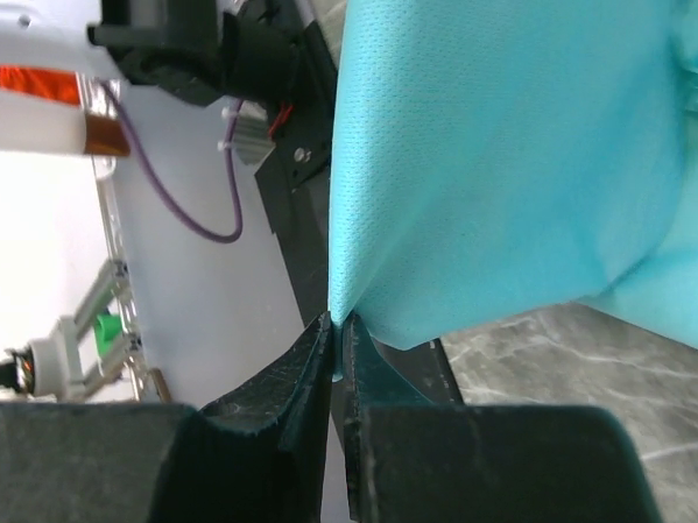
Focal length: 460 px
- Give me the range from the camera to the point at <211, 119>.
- ~50.3cm
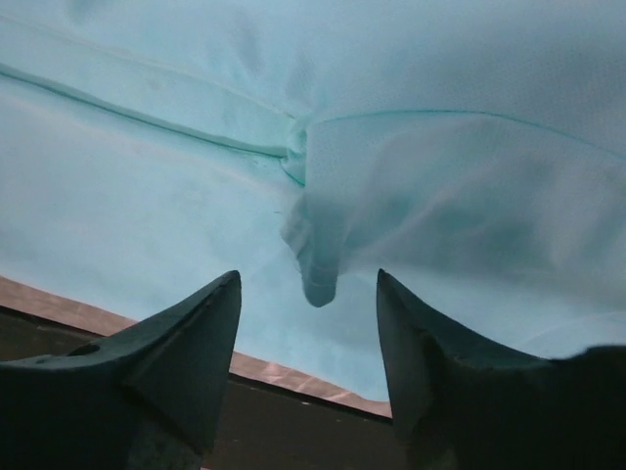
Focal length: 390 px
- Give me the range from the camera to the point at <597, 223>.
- ~15.4cm
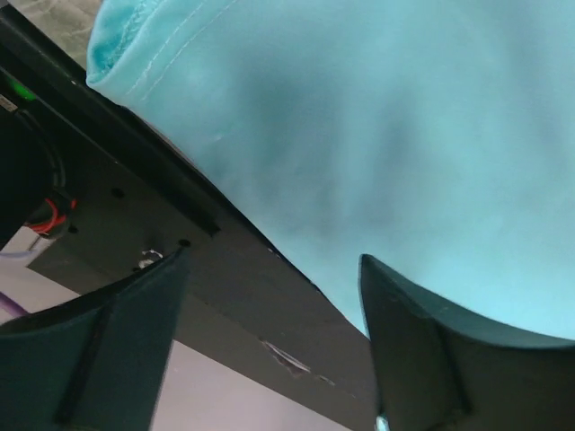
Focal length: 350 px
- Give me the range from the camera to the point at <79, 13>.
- ~11.7cm
